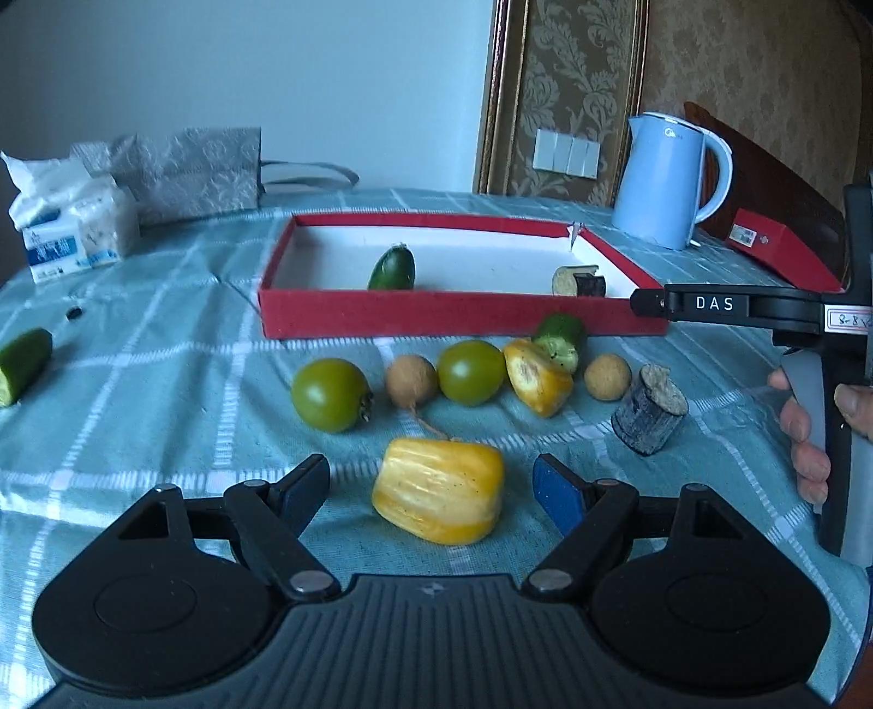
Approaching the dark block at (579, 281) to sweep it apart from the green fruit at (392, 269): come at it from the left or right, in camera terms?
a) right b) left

b)

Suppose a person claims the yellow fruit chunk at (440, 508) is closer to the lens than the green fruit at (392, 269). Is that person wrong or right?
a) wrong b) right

b)

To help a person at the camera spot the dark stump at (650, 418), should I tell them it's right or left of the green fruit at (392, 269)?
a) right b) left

a)

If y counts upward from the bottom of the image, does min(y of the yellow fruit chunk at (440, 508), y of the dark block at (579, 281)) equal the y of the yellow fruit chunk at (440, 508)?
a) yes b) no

a)

